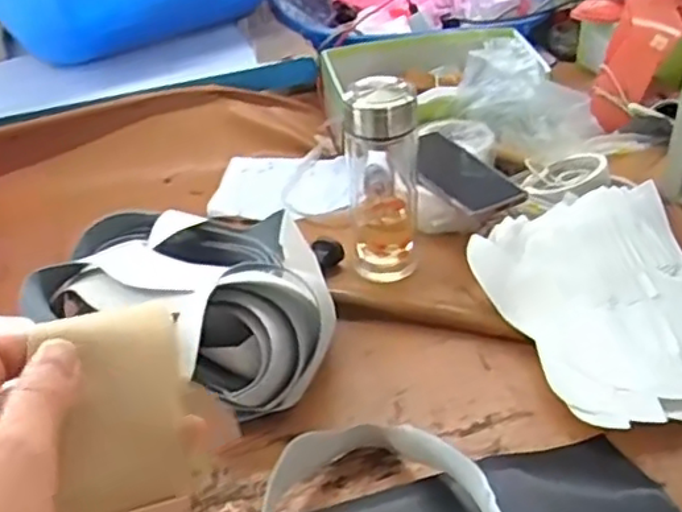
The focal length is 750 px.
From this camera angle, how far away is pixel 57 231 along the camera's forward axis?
925 millimetres

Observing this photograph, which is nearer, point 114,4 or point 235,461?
point 235,461

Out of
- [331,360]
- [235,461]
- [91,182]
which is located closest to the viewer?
[235,461]

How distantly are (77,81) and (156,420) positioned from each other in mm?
835

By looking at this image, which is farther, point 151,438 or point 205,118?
point 205,118

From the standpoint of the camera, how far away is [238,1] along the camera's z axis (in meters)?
1.114

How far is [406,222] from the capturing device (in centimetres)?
72.8

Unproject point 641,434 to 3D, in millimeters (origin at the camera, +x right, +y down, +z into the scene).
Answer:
(239, 142, 585)

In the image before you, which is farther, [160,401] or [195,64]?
[195,64]

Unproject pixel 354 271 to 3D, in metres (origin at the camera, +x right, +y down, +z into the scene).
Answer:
(0.014, 0.016, 0.792)

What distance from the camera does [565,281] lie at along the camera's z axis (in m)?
0.697

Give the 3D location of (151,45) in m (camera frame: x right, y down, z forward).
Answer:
(-0.266, -0.296, 1.064)

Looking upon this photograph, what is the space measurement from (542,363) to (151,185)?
56.6 cm

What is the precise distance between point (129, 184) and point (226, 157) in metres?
0.126

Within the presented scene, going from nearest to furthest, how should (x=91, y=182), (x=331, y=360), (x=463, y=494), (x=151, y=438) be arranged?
(x=151, y=438)
(x=463, y=494)
(x=331, y=360)
(x=91, y=182)

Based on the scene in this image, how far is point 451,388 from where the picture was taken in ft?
2.126

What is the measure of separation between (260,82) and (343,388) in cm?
55.2

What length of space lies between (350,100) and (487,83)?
0.270 m

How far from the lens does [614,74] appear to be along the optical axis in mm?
1018

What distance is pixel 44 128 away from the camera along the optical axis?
0.960 metres

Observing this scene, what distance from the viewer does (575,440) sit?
0.585 m

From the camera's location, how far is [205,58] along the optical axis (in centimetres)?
104.1

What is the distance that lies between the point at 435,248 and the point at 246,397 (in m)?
0.289
